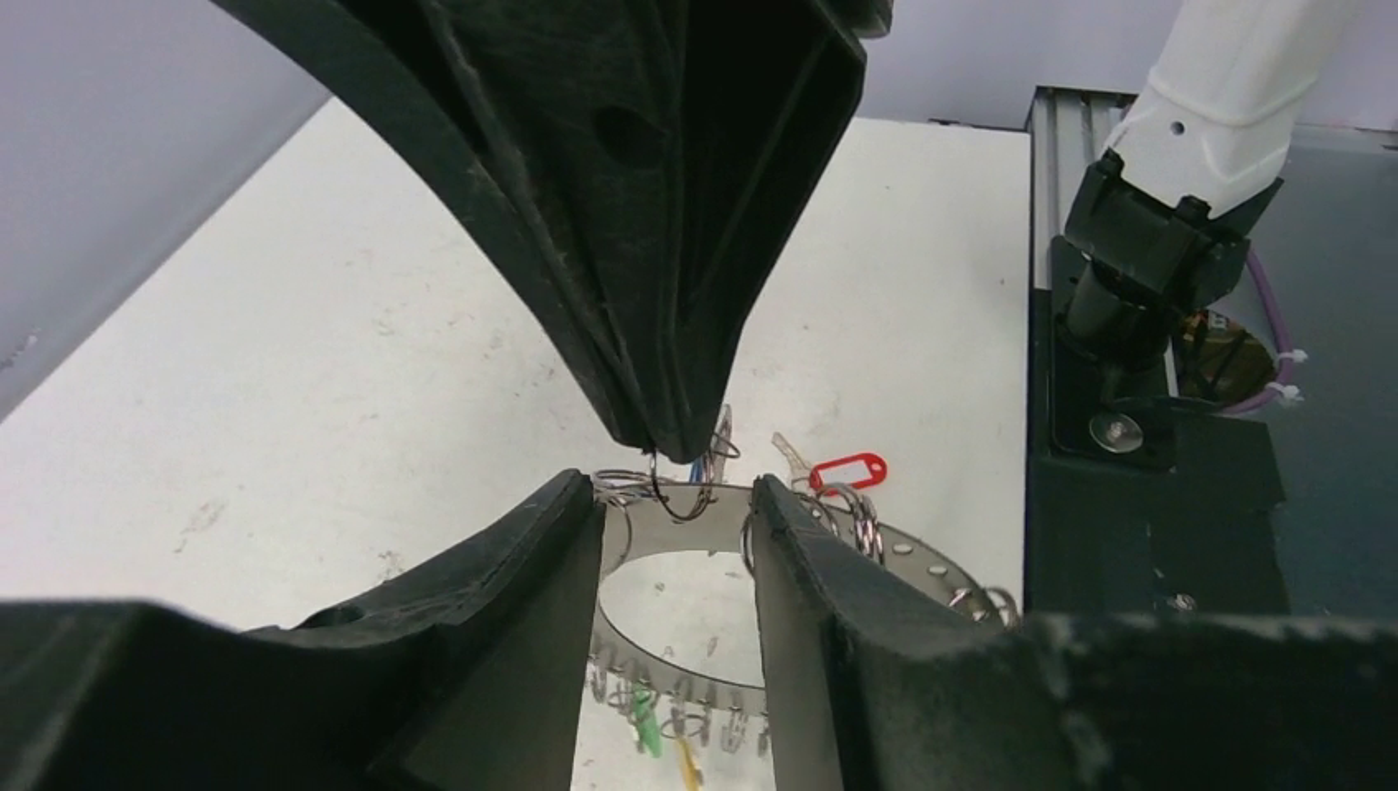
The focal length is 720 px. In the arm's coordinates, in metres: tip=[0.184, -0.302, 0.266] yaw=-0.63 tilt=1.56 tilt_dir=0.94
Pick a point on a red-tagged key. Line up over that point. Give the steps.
Red-tagged key: at (861, 470)
Where the gripper would land: (670, 484)
Gap right in the image ~ 0.088 m
Gap up in the image ~ 0.161 m
Image right, in the arm's axes = (cos(yaw), sin(yaw)) = (cos(-0.63), sin(-0.63)) = (0.808, -0.589)
Image up, in the arm's axes = (-sin(yaw), cos(yaw)) = (0.589, 0.808)
Move = gap right * image right + gap up * image up = 0.088 * (0.808, -0.589) + 0.161 * (0.589, 0.808) = (0.166, 0.078) m
Target = tip + move = (0.184, -0.302) + (0.166, 0.078) = (0.350, -0.224) m
Distance to move = sqrt(0.166**2 + 0.078**2) = 0.183 m
Already lined up (within 0.02 m)? 0.183 >= 0.02, so no
